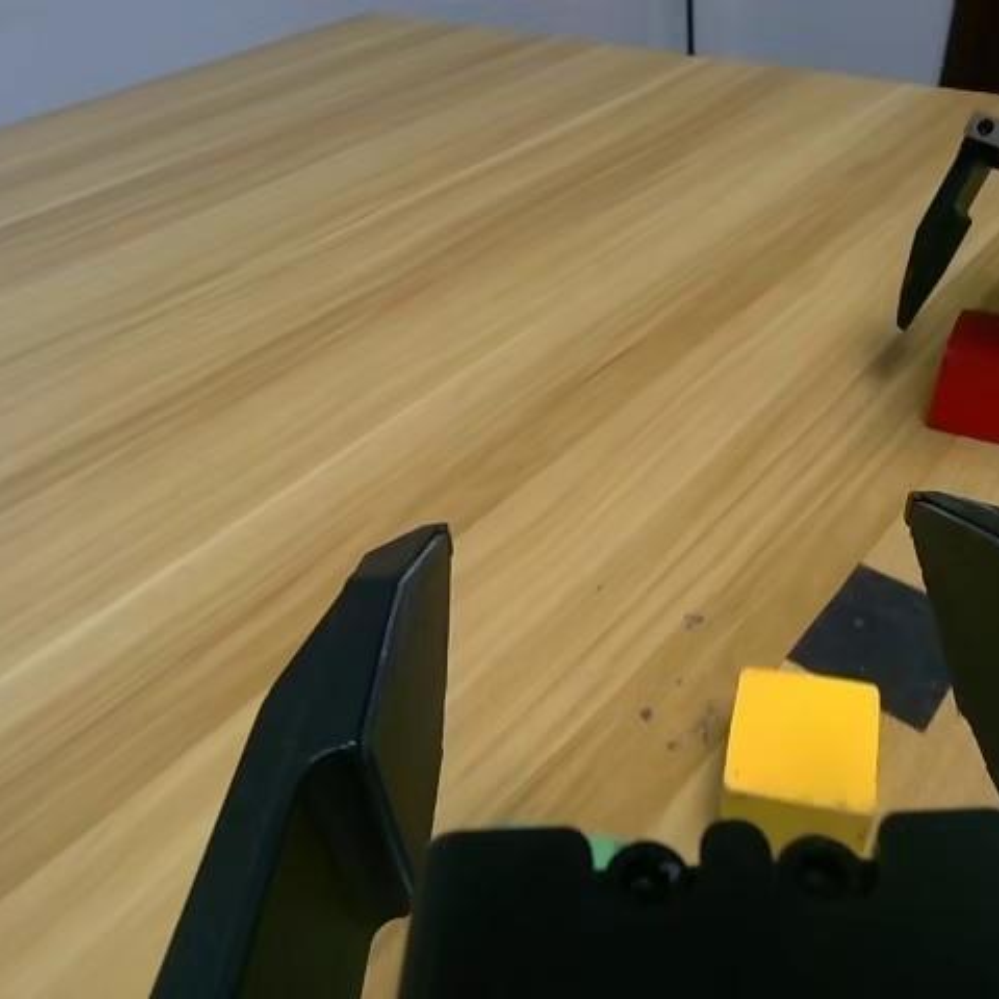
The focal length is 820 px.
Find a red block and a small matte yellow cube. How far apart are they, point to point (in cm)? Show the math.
Red block: at (993, 365), depth ≈ 32.0 cm
Small matte yellow cube: at (800, 769), depth ≈ 19.8 cm
Offset across the image ≈ 16.1 cm
Depth offset = 32.0 - 19.8 = 12.2 cm
Distance = √(offset across the image² + depth offset²) = √(16.1² + 12.2²) = 20.2 cm
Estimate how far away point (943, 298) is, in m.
0.41
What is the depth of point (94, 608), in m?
0.31
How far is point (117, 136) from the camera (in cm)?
68.6
